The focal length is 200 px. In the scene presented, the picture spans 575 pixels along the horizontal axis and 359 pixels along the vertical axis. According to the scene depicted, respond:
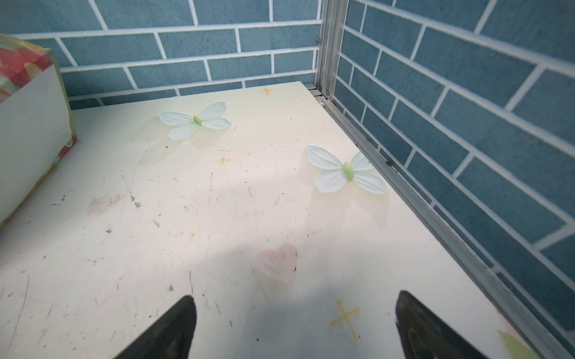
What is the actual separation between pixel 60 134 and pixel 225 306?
283 millimetres

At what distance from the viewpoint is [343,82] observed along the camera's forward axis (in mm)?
423

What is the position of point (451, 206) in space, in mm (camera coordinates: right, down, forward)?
(210, 25, 263)

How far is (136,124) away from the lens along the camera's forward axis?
1.018 feet

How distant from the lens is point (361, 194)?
24.0 cm

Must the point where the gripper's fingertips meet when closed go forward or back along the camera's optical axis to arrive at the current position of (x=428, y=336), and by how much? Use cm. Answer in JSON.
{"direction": "back", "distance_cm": 2.5}

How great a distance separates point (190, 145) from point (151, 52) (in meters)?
0.182

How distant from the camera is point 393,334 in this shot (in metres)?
0.151

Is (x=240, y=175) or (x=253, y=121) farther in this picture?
(x=253, y=121)

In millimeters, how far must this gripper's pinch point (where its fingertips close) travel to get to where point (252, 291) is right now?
84

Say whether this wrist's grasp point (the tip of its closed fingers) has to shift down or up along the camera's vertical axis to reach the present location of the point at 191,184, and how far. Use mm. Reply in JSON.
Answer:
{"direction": "up", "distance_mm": 53}

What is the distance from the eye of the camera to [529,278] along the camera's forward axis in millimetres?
200

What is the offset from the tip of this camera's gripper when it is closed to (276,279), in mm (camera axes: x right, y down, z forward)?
(-12, 24, 79)

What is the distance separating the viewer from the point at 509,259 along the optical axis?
21.4cm

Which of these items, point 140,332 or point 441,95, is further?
point 441,95

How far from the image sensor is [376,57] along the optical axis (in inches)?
12.92

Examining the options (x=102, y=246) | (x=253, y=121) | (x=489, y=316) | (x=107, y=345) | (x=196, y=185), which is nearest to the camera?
(x=107, y=345)

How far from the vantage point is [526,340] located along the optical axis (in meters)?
0.178

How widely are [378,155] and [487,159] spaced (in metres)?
0.156

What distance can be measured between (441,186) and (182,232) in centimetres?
31.9

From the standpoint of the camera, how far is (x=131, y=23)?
303 millimetres

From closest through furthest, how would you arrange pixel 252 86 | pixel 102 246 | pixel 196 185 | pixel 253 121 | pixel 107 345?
pixel 107 345 → pixel 102 246 → pixel 196 185 → pixel 253 121 → pixel 252 86

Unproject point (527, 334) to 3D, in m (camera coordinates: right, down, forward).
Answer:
(0.216, 0.126, 0.183)

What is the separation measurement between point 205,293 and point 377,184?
0.214 metres

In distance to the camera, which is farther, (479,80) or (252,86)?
(252,86)

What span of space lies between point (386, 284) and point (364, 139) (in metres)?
0.271

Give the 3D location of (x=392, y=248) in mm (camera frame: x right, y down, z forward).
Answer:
(100, 56, 197)
